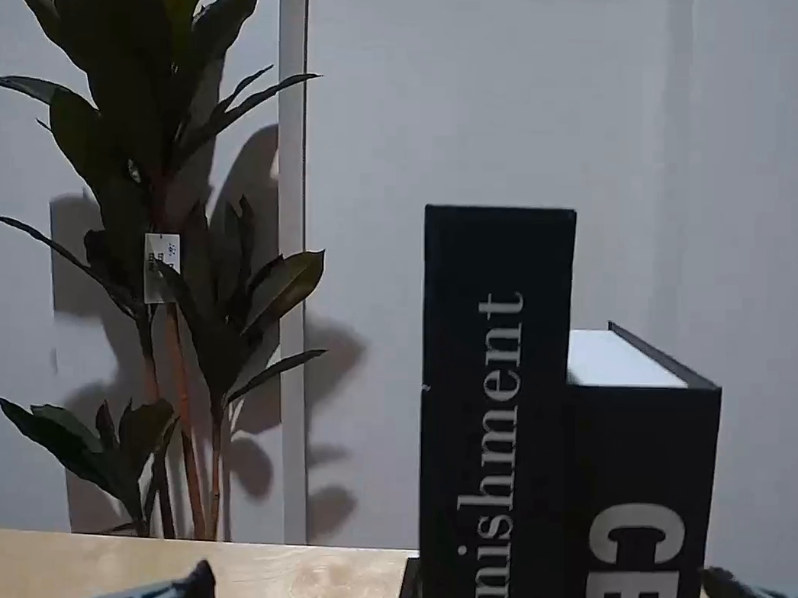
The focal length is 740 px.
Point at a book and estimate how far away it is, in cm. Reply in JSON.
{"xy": [497, 265], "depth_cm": 19.4}
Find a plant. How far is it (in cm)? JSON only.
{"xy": [151, 49], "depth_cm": 114.8}
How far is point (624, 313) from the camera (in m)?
1.671
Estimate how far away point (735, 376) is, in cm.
150.1
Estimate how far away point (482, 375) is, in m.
0.201
